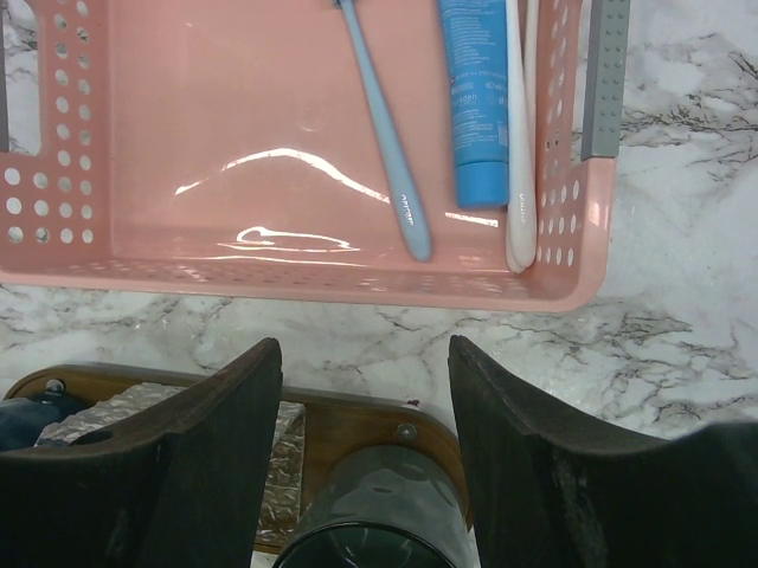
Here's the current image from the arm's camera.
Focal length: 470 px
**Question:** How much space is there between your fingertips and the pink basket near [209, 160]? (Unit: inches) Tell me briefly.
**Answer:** It's 7.9 inches.

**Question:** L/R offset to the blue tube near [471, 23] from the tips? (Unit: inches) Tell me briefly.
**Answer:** 2.1 inches right, roughly.

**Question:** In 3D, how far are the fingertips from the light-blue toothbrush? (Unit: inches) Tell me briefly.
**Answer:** About 5.5 inches from the light-blue toothbrush.

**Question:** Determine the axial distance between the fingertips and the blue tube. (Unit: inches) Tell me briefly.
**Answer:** 7.3 inches forward.

